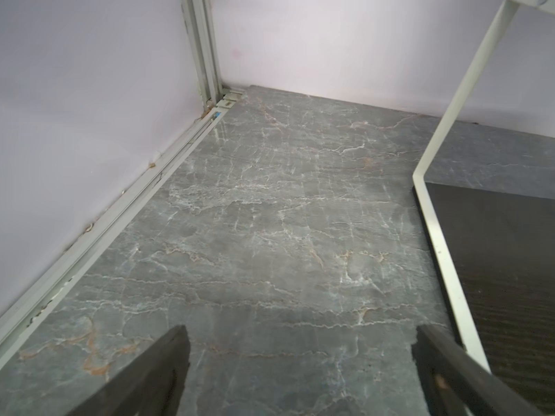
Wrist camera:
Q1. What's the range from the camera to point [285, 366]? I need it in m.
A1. about 0.156 m

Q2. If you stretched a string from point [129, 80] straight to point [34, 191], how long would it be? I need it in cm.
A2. about 15.4 cm

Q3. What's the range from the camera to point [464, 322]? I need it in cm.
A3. about 15.6 cm

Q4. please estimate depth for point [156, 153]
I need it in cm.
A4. about 36.7 cm

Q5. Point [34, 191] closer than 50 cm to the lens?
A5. yes

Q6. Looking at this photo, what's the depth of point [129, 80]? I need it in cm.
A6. about 30.3 cm

